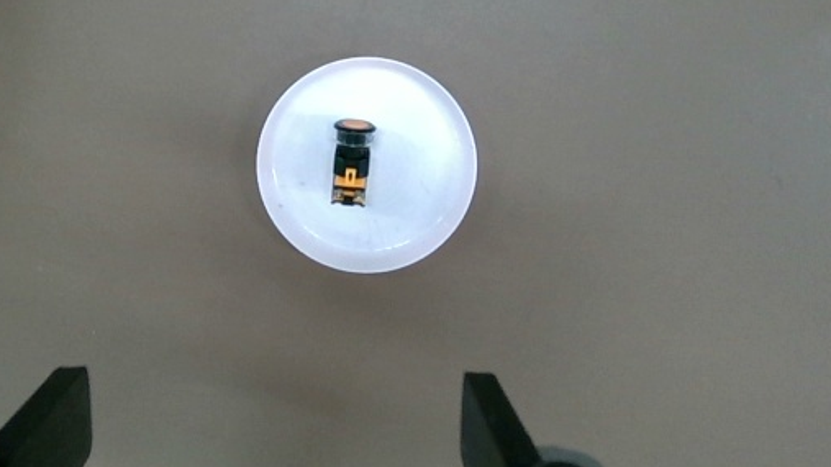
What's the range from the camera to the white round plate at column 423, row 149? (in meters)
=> 0.543 meters.
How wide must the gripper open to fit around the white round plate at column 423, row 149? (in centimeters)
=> 18.6 centimeters.
